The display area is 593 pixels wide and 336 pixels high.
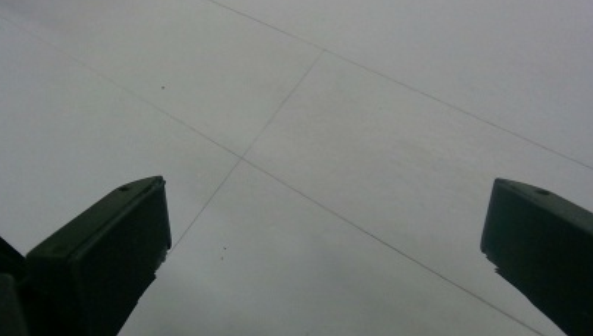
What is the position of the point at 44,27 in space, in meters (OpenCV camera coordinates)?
(-0.190, -0.106, 0.238)

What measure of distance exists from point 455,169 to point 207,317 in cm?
15.1

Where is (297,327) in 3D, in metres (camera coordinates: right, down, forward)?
(0.000, 0.076, 0.150)

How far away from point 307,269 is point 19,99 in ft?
0.729

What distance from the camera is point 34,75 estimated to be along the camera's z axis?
22.0cm

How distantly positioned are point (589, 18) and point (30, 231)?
368 millimetres

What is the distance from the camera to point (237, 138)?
192 mm

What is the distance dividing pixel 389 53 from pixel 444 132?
0.212 ft

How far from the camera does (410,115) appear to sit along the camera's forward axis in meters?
0.191

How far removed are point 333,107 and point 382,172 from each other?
0.164 feet

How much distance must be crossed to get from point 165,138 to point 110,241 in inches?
5.62

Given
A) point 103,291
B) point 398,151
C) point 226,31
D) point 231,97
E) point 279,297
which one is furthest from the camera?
point 226,31

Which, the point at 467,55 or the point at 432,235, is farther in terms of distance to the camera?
the point at 467,55

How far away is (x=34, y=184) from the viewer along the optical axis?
0.616 feet

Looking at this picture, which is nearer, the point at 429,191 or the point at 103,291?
the point at 103,291

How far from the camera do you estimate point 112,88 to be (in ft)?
0.696

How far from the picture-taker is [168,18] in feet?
0.768

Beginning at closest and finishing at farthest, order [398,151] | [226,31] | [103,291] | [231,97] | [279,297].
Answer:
[103,291], [279,297], [398,151], [231,97], [226,31]

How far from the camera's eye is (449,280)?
0.154 meters

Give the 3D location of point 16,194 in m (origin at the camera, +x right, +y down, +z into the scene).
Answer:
(-0.165, 0.016, 0.186)

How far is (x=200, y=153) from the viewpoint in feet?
0.622

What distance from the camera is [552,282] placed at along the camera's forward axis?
0.240 ft

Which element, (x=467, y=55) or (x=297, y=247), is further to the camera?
(x=467, y=55)
